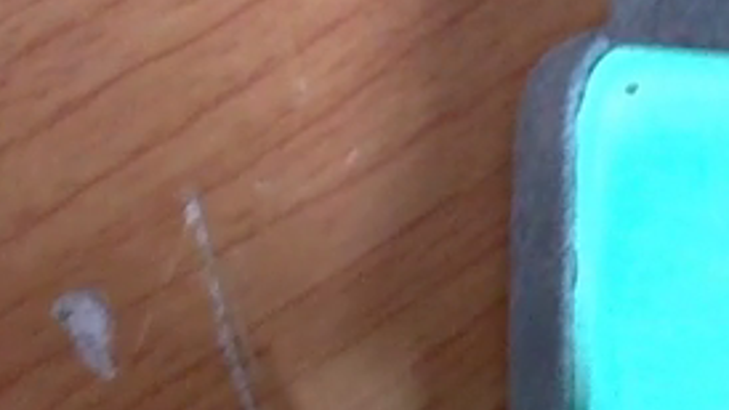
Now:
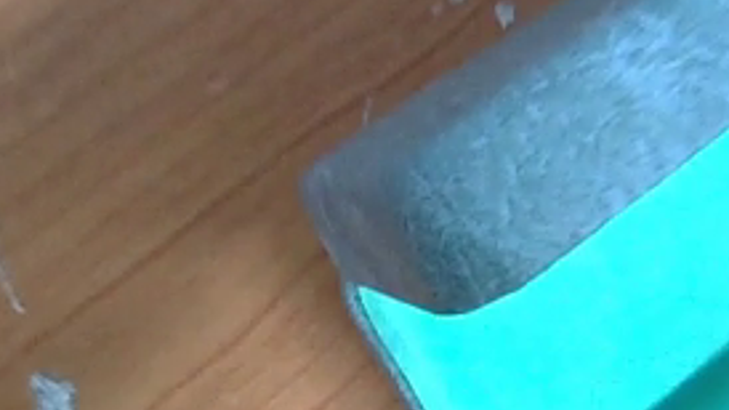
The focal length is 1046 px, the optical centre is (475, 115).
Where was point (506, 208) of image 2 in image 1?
moved
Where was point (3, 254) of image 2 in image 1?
[264, 397]
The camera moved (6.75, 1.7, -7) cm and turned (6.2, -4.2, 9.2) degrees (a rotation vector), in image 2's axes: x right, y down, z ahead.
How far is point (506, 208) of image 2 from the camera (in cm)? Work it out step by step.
Match in image 1: it moved, so can't triangulate
Depth ≈ 9.7 cm
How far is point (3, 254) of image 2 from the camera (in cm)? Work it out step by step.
Match in image 1: (264, 397)
Lens distortion: small
Corrected for the turn = (264, 397) rotated by (-6.2, 4.2, -9.2) degrees = (394, 544)
Parallax in x = 394 - 3 = 391 px
Pixels from centre = 394 - 475 = -81 px
Depth = (focal length × move right - pixels from centre × move ahead) / parallax = (1046 × 6.75 - (-81) × (-7)) / 391 = (7060.5 - 567) / 391 = 6493.5 / 391 = 16.6 cm
